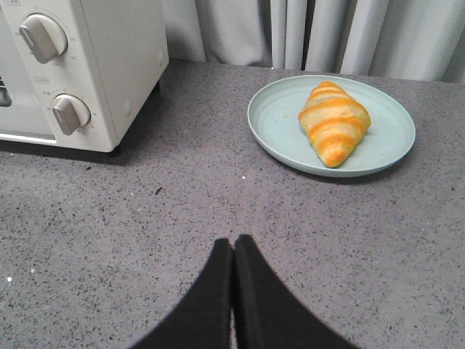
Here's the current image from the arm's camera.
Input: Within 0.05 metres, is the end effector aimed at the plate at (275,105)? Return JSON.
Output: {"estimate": false}
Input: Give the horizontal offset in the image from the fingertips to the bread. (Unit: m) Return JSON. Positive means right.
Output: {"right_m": 0.119}
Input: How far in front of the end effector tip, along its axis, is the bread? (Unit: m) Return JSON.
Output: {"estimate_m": 0.302}
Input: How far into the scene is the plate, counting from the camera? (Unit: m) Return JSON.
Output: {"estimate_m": 0.497}
